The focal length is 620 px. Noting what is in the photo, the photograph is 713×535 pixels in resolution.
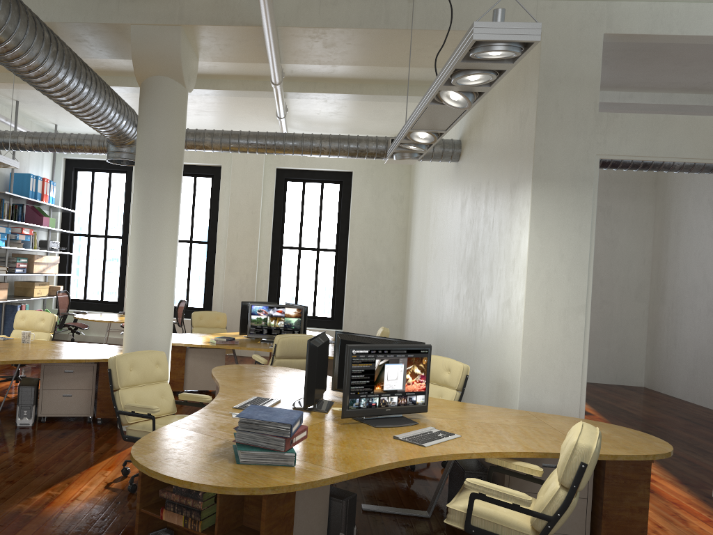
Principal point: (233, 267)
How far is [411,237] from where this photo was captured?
1200cm

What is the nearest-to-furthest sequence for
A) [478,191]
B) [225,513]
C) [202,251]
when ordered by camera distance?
[225,513]
[478,191]
[202,251]

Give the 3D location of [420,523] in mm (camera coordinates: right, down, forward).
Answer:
(1366, 1862, 4492)

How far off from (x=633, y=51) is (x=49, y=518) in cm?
745

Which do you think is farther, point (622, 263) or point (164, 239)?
point (622, 263)

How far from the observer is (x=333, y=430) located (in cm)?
406

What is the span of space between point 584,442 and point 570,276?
9.64 feet

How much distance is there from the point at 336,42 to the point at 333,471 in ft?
15.1

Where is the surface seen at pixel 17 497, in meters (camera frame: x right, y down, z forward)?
(-1.57, 1.67, 4.48)

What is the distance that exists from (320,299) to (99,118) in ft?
47.7

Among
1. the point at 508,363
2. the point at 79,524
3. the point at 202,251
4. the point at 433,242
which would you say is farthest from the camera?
the point at 202,251

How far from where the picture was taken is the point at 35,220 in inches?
463

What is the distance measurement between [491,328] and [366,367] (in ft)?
9.82

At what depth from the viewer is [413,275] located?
38.0 feet

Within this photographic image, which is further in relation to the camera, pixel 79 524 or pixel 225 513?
pixel 79 524

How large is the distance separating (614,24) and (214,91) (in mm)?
4954

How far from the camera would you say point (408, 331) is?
1171 centimetres

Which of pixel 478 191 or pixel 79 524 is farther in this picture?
pixel 478 191

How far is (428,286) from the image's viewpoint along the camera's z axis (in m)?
10.1

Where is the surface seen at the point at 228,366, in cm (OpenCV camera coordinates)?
(-5, 104, 649)

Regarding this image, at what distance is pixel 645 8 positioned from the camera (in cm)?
562

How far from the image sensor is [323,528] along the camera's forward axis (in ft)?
12.1

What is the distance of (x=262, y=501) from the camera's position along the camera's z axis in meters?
2.98
